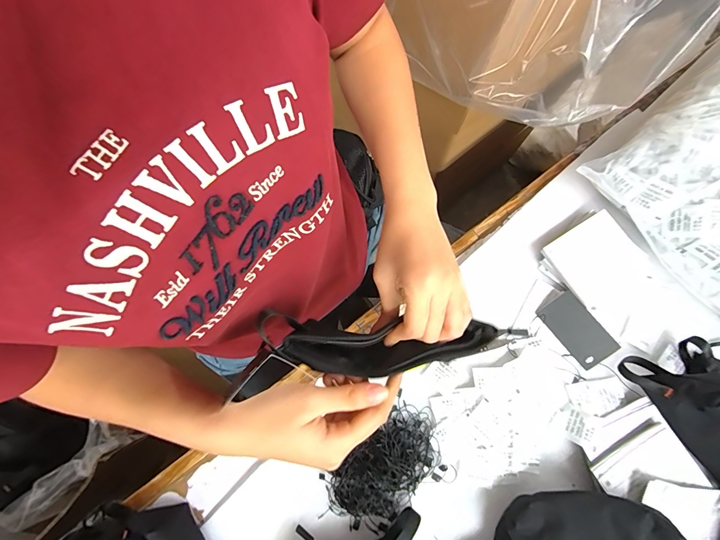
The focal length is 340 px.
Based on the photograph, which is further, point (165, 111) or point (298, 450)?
point (298, 450)

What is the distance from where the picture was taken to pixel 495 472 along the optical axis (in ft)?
1.301

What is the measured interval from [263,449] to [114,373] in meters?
0.141

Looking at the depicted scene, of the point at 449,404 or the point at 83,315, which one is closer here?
the point at 83,315

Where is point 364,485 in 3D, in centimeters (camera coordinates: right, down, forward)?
(0.5, 24.1, 38.1)

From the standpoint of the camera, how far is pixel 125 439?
610 millimetres

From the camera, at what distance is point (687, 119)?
1.387 ft

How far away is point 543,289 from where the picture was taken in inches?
17.73

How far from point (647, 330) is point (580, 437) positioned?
0.561ft

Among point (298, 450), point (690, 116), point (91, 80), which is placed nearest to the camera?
point (91, 80)

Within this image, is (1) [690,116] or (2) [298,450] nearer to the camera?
(2) [298,450]

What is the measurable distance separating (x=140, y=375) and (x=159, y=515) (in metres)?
0.209

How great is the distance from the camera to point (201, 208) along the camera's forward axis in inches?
7.71

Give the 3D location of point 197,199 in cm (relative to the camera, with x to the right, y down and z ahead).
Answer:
(-9.2, -4.0, 19.3)

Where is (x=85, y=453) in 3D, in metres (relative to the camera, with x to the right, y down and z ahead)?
(-0.505, 0.337, 0.625)

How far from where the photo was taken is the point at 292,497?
398 millimetres

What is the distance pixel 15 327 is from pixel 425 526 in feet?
1.391

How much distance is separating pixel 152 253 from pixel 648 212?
1.774 feet

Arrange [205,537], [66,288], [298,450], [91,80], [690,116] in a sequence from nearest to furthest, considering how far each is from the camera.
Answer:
[91,80]
[66,288]
[298,450]
[205,537]
[690,116]

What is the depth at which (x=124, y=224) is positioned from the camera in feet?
0.578

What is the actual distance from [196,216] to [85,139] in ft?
0.194

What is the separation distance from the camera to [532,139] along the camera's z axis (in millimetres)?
1146

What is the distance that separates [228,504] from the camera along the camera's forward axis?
1.307 ft
